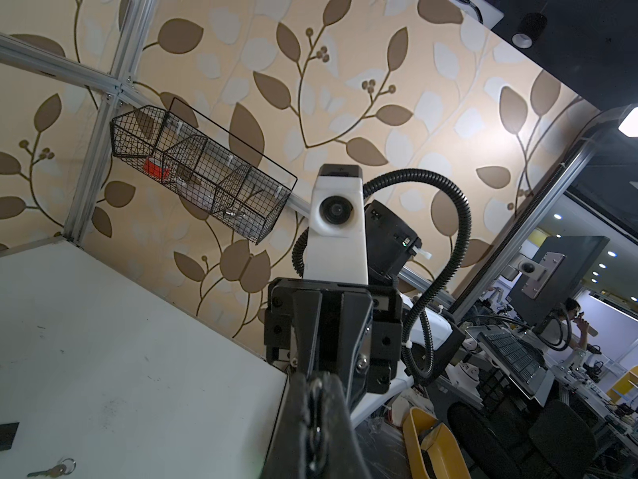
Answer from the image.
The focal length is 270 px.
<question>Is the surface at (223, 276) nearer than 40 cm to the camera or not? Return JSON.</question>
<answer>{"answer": false}</answer>
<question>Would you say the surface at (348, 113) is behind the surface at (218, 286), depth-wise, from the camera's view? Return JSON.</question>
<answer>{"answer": false}</answer>
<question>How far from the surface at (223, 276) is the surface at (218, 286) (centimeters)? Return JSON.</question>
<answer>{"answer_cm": 3.7}</answer>
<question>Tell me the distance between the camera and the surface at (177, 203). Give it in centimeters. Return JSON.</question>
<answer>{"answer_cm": 74.3}</answer>
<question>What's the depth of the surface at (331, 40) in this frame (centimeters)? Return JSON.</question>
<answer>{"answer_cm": 61.5}</answer>
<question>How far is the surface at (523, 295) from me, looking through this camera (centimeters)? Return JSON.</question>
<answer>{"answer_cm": 69.3}</answer>
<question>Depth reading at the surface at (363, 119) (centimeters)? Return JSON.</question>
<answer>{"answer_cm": 64.7}</answer>
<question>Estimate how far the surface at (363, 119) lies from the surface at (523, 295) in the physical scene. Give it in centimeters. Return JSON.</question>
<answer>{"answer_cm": 59.0}</answer>
